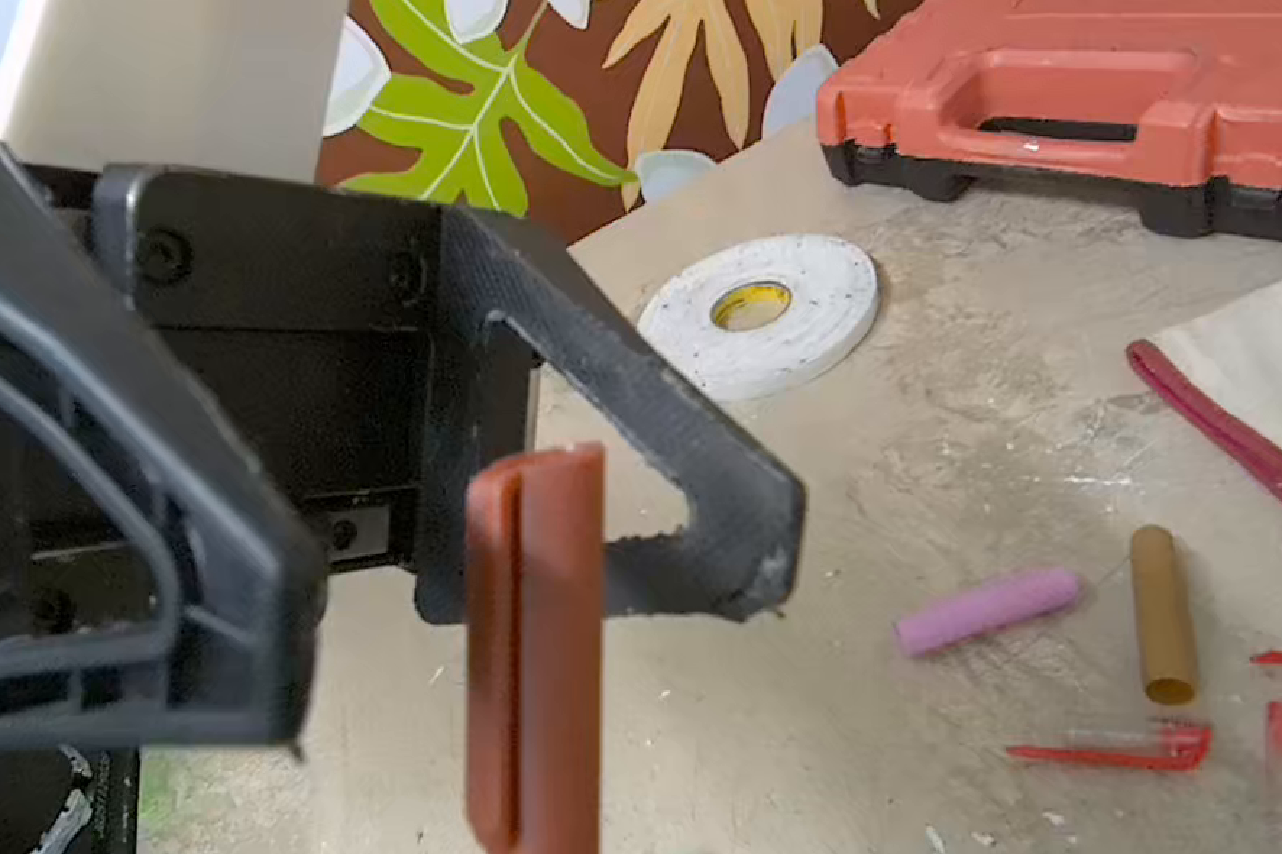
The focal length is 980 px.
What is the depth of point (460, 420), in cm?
16.2
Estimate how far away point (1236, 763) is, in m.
0.27
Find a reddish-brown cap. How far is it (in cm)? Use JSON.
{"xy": [534, 571], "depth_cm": 9.0}
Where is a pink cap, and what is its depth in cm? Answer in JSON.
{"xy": [1006, 601], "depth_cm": 32.2}
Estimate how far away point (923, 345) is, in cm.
44.3
